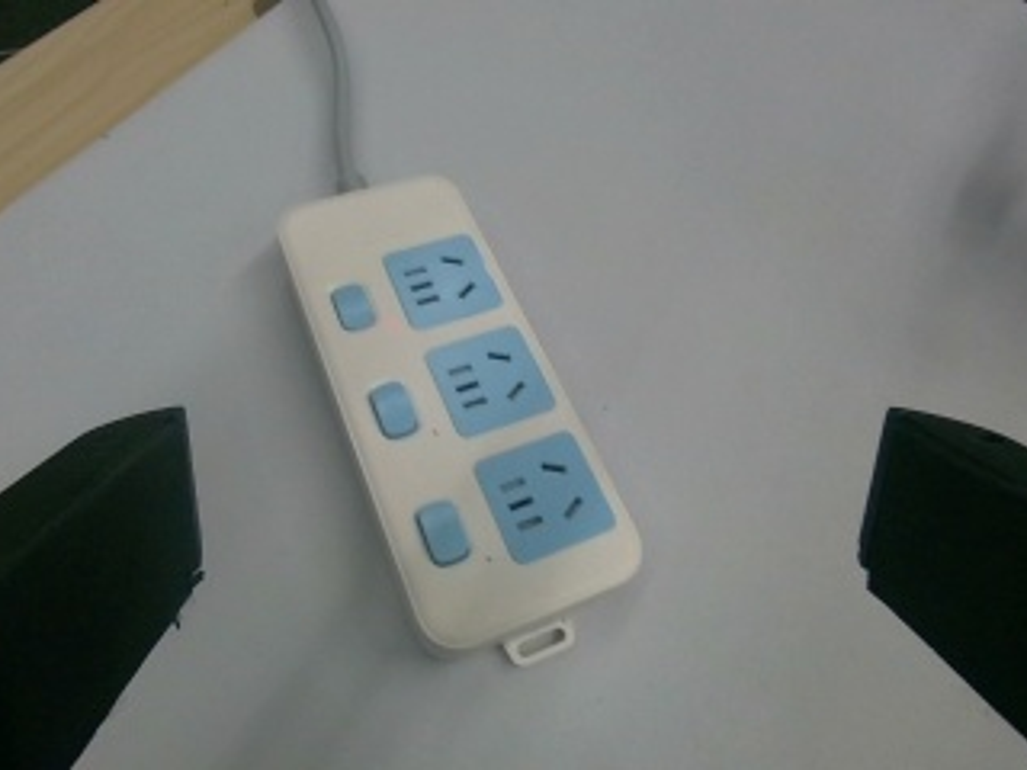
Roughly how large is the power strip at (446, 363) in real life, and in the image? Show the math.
Real span ≈ 17.3 cm
Edges: (381, 188), (553, 651)
Apparent span = √((553 − 381)² + (651 − 188)²) = 494 px
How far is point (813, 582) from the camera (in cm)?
23.7
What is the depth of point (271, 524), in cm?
23.0
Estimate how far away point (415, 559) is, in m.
0.200
